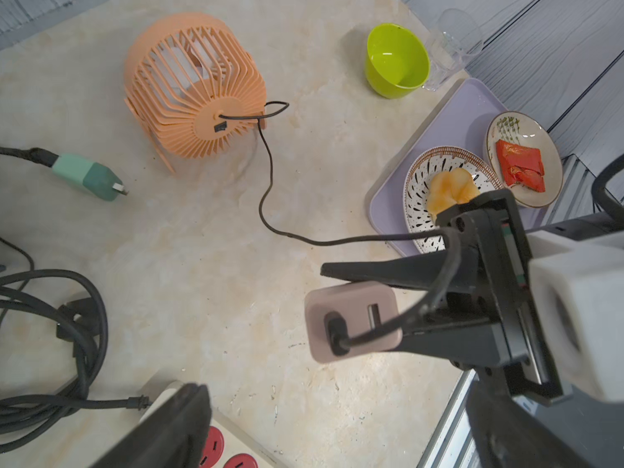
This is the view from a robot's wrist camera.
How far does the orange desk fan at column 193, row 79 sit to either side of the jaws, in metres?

0.134 m to the left.

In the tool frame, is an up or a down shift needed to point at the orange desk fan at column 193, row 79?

Shift up.

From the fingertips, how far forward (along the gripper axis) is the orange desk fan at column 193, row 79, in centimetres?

24.8 cm along the approach axis.

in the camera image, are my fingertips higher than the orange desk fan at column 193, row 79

No.

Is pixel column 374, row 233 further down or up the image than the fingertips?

Pixel column 374, row 233 is further up in the image.

